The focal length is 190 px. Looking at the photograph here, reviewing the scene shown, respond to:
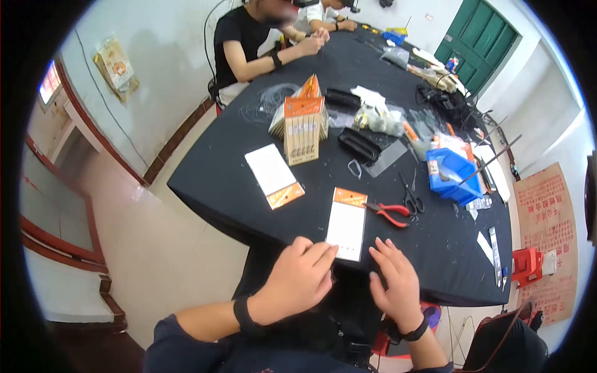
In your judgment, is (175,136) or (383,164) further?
(175,136)

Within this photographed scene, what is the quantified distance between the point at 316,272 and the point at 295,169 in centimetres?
22.5

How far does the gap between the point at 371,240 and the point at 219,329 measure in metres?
0.32

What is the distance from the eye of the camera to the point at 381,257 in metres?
0.31

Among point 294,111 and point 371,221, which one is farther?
point 371,221

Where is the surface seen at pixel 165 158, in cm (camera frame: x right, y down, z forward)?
(-96.9, -27.0, 99.3)

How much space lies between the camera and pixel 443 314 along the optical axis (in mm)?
974

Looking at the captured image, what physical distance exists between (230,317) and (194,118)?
4.540ft

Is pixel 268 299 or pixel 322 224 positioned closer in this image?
pixel 268 299

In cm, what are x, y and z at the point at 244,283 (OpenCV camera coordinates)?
(-18.2, 23.8, 47.8)

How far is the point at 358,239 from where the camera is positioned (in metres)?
0.36

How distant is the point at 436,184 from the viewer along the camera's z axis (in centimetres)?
40.6

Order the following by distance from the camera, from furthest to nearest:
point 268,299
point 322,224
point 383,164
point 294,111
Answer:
point 383,164 → point 322,224 → point 294,111 → point 268,299

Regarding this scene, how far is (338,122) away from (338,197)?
219 mm

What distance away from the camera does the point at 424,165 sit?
47.7cm

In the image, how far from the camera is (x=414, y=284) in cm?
27.9

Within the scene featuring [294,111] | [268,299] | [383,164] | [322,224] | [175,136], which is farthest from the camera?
[175,136]

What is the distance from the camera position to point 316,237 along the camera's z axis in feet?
1.15

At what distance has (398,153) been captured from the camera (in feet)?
1.55

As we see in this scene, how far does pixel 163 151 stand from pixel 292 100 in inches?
45.83

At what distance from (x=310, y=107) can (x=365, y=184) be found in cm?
20.8

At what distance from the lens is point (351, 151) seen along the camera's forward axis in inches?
17.44

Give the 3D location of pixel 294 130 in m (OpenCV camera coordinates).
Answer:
(-0.029, -0.131, 0.352)
